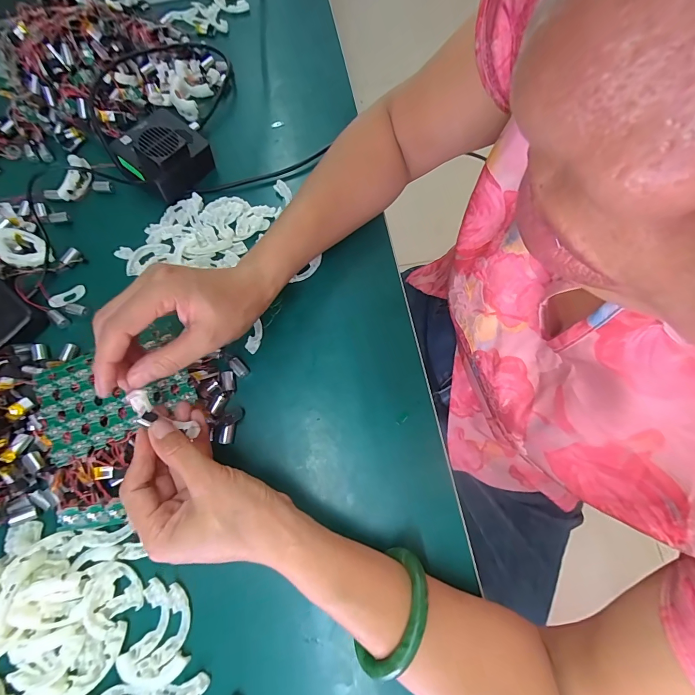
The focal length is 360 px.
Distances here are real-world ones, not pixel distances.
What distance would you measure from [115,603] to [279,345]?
0.836 feet

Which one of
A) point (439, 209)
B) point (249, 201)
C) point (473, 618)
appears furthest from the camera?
point (439, 209)

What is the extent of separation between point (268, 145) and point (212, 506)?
0.398 meters

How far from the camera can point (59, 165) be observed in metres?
0.431

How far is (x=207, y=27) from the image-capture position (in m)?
0.482

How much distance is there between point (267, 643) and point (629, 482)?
0.297m

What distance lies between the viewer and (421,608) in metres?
0.235

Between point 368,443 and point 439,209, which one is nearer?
point 368,443

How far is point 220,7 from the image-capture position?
0.489m

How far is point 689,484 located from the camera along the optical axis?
7.06 inches

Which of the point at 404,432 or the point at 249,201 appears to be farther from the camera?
the point at 249,201

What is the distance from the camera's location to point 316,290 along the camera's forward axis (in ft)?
1.197

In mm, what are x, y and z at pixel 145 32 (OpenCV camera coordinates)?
(-254, -398, 451)

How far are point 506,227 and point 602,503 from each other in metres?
0.185

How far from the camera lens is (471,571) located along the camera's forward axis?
11.53 inches

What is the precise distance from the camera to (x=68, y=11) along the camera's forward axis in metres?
0.403

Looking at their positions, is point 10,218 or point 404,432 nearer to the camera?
point 404,432

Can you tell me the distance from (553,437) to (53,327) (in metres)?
0.465

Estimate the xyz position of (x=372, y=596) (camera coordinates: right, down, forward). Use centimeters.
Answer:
(1.7, 16.6, 23.8)

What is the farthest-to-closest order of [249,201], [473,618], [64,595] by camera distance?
[249,201] → [64,595] → [473,618]

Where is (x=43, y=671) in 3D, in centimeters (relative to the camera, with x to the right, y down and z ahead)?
(-23.6, 25.1, 27.7)

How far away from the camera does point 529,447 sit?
0.863 feet

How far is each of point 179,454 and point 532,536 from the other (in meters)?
0.431
